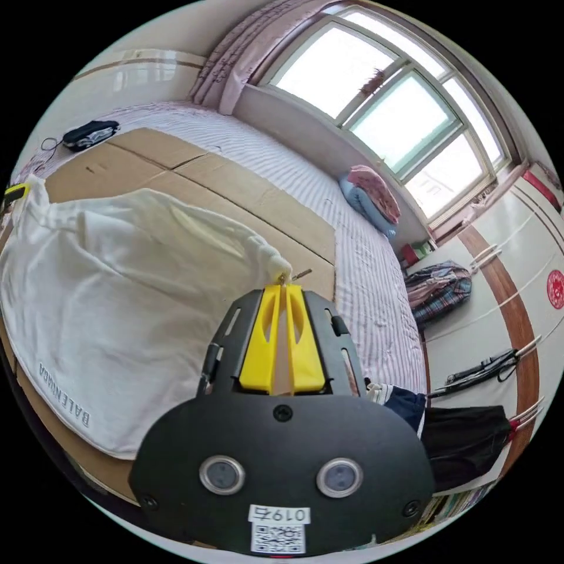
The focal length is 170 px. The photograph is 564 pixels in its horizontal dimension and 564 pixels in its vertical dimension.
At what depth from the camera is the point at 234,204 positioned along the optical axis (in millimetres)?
629

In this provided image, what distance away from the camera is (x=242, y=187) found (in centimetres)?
71.0

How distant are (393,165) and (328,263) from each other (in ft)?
8.737

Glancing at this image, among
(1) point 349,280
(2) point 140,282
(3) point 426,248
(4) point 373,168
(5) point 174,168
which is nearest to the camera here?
(2) point 140,282

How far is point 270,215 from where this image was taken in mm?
707

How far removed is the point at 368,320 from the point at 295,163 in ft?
5.131

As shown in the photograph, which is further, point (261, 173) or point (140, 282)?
point (261, 173)

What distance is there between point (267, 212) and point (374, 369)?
856mm

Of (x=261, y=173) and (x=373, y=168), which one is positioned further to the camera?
(x=373, y=168)

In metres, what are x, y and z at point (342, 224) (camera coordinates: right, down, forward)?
(0.480, -0.480, 1.181)

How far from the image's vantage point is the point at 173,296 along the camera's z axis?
31.4 centimetres

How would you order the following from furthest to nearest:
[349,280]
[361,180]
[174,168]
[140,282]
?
[361,180], [349,280], [174,168], [140,282]

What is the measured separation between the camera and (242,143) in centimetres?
107.9

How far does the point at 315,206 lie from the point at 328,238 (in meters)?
0.357

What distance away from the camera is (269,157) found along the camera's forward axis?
1156 millimetres

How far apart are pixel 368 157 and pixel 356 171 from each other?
67.0 cm

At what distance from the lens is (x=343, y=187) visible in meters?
1.706

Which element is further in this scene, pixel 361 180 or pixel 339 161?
pixel 339 161

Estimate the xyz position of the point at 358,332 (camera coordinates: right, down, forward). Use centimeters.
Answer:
(35.0, 20.2, 68.3)

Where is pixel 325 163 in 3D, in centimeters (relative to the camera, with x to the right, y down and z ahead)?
(59.9, -165.9, 183.4)

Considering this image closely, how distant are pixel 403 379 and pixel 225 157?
1.626 m

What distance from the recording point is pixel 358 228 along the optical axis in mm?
1333

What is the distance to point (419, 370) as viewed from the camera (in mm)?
815
